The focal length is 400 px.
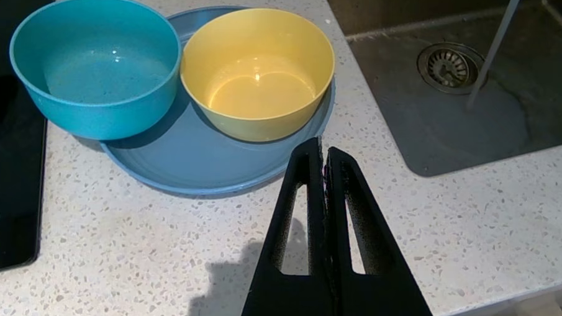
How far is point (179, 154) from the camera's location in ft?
1.06

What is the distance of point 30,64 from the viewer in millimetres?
298

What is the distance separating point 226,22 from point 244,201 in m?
0.16

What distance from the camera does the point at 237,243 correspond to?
28.8 cm

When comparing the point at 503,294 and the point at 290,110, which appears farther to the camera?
the point at 290,110

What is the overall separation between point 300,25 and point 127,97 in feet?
0.51

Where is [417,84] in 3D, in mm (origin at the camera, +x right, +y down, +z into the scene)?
(216, -116, 646)

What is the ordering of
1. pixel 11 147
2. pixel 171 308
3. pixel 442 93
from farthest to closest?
pixel 442 93 > pixel 11 147 > pixel 171 308

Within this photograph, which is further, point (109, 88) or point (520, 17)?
point (520, 17)

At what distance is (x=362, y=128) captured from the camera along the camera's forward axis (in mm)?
344

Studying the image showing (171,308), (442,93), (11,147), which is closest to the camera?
(171,308)

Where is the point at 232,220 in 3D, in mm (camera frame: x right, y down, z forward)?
(-35, 46, 297)

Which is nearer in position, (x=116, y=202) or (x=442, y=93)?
(x=116, y=202)

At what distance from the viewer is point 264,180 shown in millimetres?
300

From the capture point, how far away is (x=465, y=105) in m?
0.63

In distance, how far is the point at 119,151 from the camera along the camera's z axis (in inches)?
12.49

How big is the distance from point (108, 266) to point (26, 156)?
12.5cm

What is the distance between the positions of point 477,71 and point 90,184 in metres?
0.60

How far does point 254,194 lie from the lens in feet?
1.01

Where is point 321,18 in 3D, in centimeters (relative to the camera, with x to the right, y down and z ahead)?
(4.3, -14.5, 42.7)

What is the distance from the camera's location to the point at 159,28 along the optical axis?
1.042 feet

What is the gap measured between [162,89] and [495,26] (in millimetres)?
638

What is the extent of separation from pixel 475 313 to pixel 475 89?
1.470 feet
